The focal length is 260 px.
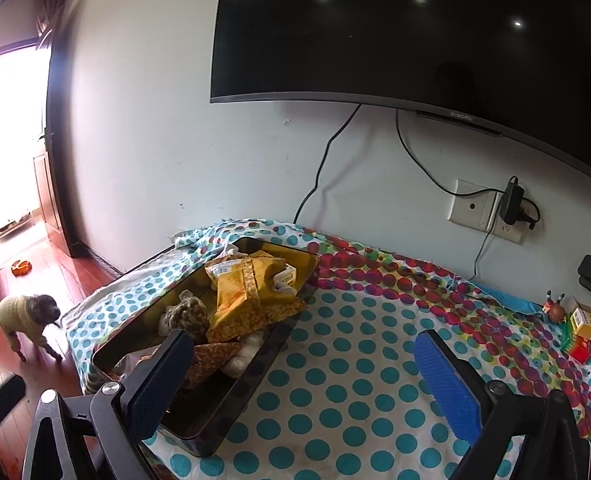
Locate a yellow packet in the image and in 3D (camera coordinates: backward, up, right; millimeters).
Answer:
(244, 294), at (-274, -58, -55)

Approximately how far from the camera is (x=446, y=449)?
175 mm

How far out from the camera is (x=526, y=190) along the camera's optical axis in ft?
1.154

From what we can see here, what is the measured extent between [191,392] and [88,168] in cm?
148.2

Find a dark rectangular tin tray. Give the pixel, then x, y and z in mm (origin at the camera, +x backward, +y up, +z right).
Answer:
(224, 418), at (-190, -159, -66)

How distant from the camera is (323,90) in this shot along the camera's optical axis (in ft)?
1.249

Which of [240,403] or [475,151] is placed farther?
[475,151]

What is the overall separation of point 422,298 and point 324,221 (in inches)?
10.77

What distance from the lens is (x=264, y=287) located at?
0.278 m

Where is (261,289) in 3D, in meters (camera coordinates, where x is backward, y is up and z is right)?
(-0.276, -0.052, -0.037)

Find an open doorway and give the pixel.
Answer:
[2, 146]

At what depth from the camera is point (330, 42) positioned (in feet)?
1.107

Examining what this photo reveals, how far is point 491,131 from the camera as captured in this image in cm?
28.9

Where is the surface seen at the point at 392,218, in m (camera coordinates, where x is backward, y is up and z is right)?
(-0.511, 0.046, 0.198)

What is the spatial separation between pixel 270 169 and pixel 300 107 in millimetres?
163

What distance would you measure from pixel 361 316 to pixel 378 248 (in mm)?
211

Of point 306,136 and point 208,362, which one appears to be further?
point 306,136

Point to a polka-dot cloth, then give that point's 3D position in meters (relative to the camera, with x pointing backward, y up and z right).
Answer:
[347, 392], at (-0.258, -0.173, 0.058)

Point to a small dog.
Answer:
(28, 320)

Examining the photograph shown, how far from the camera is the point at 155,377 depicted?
0.074 metres

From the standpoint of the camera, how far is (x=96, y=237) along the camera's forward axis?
133.2cm

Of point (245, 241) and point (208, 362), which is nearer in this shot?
point (208, 362)

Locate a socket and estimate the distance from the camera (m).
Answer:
(475, 209), 0.416 m
